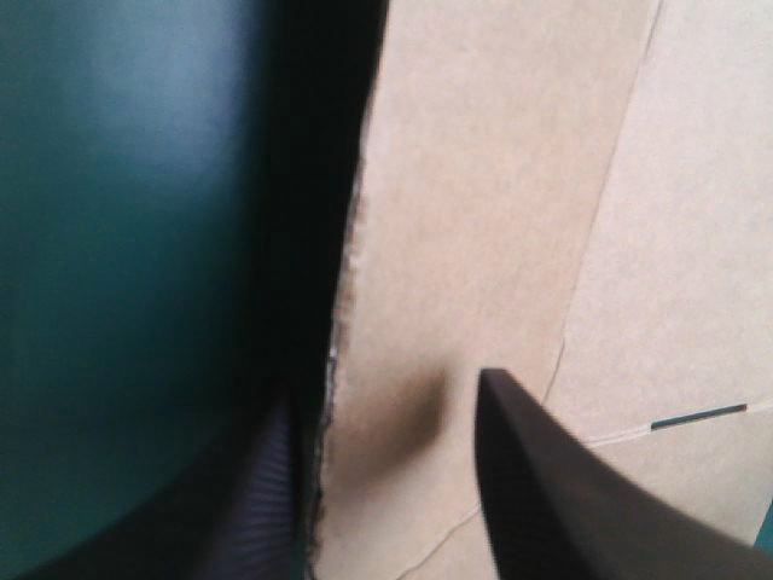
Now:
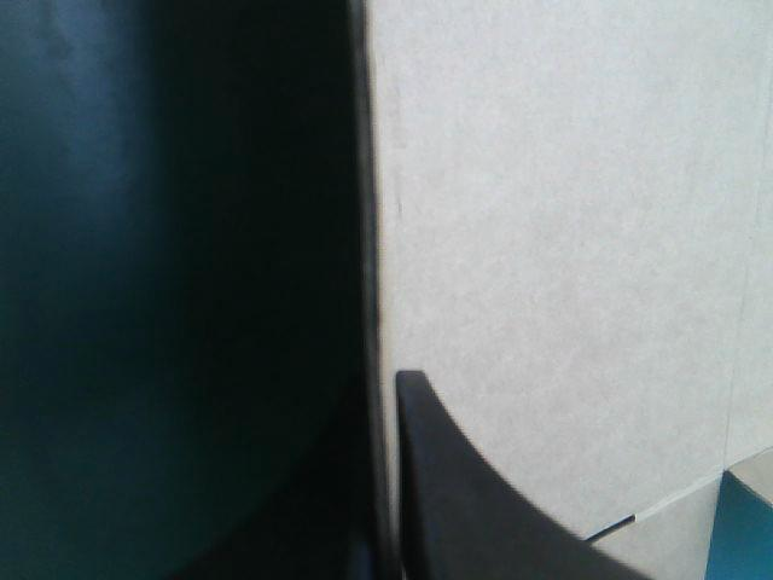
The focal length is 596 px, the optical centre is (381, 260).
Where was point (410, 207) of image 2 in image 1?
out of view
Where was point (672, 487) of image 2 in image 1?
[772, 376]
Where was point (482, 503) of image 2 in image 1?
on the gripper
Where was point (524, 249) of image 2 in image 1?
[769, 21]
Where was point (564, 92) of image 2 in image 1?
out of view
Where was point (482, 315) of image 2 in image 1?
[713, 75]
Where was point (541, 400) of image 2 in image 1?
[719, 208]
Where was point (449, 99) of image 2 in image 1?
out of view
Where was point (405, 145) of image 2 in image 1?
out of view
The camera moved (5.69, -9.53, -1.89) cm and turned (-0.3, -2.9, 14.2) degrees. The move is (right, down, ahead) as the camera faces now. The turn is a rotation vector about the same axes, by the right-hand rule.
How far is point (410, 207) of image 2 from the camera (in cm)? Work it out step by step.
Same point in image 1: out of view, so can't triangulate
Estimated depth ≈ 16.9 cm
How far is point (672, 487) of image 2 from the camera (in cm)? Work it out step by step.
Same point in image 1: (772, 376)
Lens distortion: small
Without the rotation = (772, 376) rotated by (0.3, 2.9, -14.2) degrees = (833, 270)
Disparity in y = 270 − 487 = -217 px
Pixels from centre = 270 − 260 = 10 px
Depth = (focal length × move down − pixels from centre × move ahead) ÷ disparity = (596 × (-9.53) − 10 × (-1.89)) ÷ (-217) = (-5679.88 − (-18.9)) ÷ (-217) = -5660.98 ÷ (-217) = 26.1 cm
